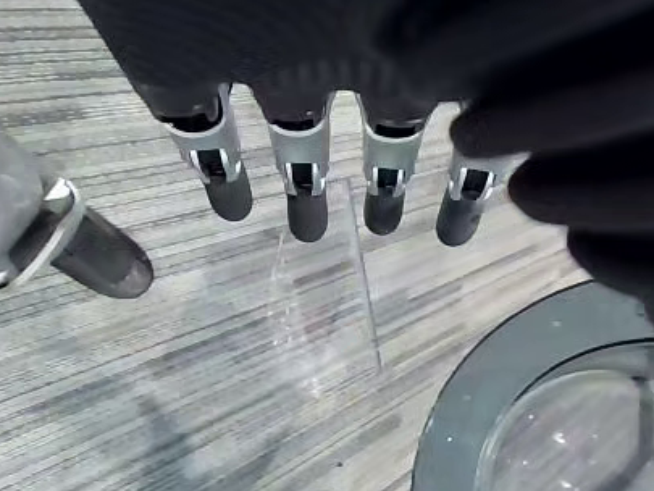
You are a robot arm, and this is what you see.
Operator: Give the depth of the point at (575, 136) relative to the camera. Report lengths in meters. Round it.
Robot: 0.06m
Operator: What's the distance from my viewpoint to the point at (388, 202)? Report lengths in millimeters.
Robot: 179mm
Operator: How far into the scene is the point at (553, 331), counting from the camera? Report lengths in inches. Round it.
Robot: 15in
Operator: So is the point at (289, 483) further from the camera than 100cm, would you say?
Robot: no
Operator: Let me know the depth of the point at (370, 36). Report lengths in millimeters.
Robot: 76mm
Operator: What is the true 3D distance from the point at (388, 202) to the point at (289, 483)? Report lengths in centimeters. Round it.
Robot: 61cm
